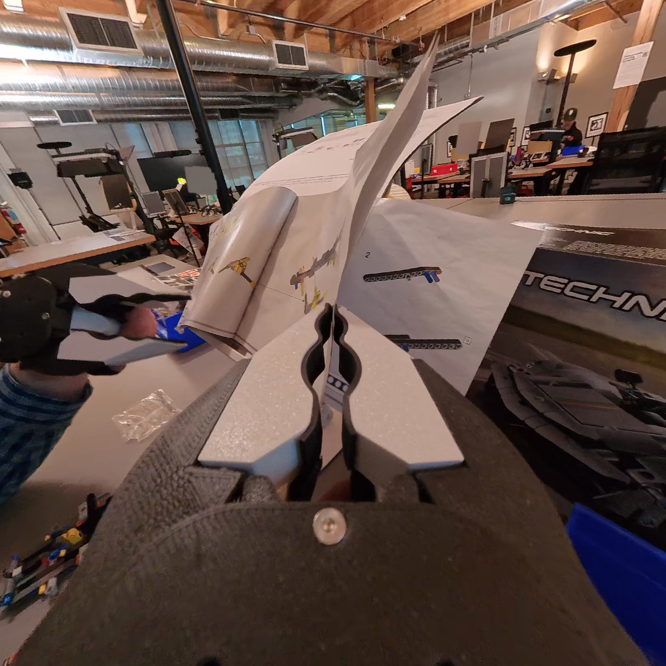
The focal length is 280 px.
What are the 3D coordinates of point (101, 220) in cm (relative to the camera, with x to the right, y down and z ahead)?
(-300.6, -146.6, 362.7)

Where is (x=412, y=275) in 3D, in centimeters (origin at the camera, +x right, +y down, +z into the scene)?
(6.5, -4.7, 22.8)

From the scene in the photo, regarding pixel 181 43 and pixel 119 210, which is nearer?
pixel 181 43

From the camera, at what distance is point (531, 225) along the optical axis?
28.7 cm

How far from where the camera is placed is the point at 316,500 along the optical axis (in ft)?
1.121

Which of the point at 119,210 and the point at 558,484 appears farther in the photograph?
the point at 119,210

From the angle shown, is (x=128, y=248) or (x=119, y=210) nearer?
(x=128, y=248)

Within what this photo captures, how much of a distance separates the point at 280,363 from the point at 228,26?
6401 mm

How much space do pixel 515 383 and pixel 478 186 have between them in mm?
2249

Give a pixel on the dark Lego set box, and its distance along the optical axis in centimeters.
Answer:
(576, 342), 23.9 centimeters

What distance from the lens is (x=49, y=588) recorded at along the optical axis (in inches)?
11.60

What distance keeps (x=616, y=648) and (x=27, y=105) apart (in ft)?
26.364

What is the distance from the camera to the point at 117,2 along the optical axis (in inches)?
143.83

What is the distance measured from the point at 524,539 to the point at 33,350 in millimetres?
339

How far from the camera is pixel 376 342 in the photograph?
0.103 metres

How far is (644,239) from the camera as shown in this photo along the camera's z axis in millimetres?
214

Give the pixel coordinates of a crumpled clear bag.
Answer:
(144, 414)

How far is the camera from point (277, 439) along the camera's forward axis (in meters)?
0.068

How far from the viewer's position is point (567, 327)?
240 mm
